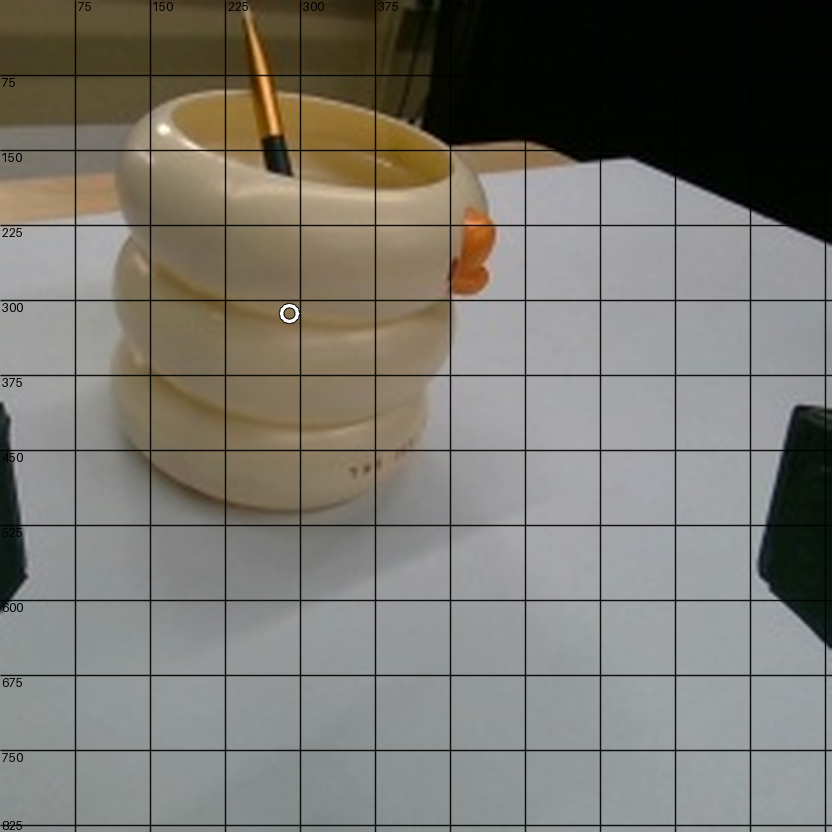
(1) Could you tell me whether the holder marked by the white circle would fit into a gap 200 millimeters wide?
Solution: Yes
